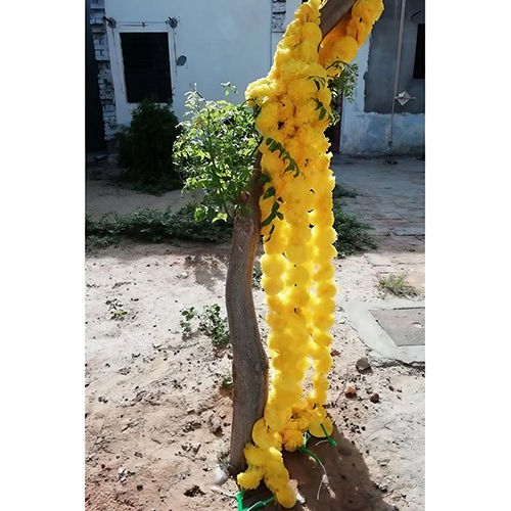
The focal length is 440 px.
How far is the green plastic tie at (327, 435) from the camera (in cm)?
246.3
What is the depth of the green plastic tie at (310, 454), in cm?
236.3
